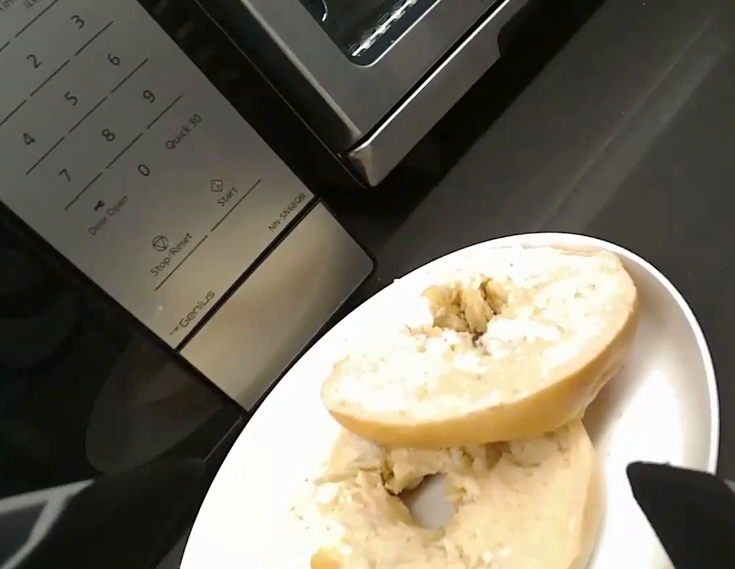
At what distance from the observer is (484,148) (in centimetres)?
34.0

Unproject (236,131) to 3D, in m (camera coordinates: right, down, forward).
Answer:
(-0.051, -0.060, 0.264)

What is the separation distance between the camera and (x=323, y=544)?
0.609 ft

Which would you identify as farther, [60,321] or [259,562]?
[60,321]

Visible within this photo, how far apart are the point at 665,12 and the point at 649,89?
0.238 ft

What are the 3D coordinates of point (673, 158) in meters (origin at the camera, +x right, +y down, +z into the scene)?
(0.112, -0.047, 0.240)

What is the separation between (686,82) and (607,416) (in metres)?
0.167

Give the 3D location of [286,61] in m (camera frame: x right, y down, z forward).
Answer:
(-0.036, -0.099, 0.299)

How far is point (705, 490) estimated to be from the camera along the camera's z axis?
92 mm

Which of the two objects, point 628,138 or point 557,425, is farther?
point 628,138

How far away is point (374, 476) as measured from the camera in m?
0.198

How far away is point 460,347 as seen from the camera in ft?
0.612

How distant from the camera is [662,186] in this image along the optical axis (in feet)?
0.763

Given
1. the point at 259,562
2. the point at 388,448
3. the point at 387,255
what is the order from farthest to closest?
1. the point at 387,255
2. the point at 259,562
3. the point at 388,448

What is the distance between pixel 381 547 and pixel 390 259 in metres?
0.169

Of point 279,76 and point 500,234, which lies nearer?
point 500,234

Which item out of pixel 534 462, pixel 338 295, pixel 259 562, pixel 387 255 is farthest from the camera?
pixel 387 255

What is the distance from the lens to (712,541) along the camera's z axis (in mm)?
85

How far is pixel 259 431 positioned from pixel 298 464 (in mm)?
27

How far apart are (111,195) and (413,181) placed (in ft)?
0.544

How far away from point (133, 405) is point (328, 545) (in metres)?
0.113

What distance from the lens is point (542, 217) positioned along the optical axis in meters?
0.267

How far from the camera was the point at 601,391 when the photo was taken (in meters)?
0.180
